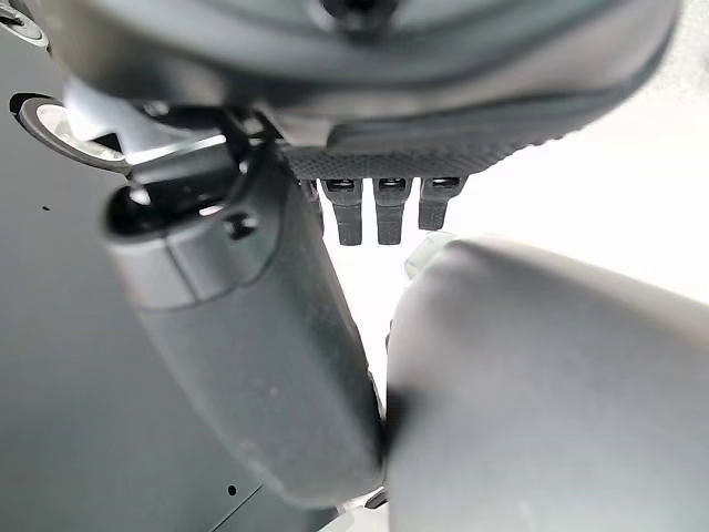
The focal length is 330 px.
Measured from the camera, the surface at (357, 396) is 8.0 cm away.
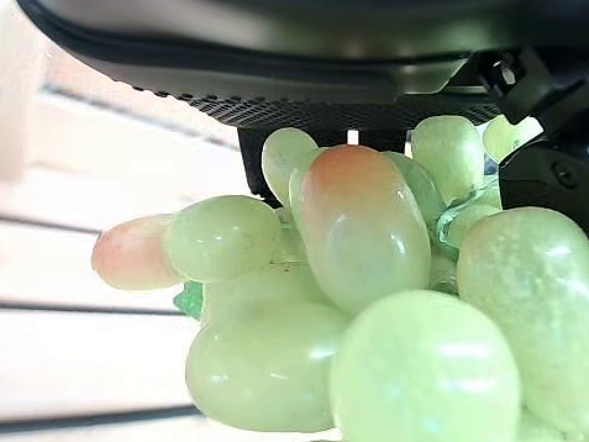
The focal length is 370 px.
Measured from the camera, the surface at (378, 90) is 6.2 cm away.
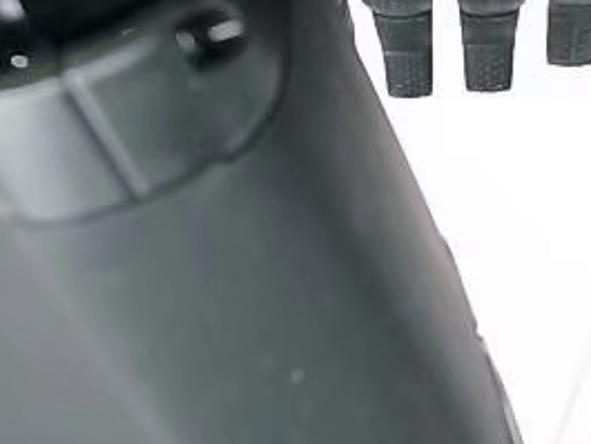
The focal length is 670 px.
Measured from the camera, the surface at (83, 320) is 6.9 cm away.
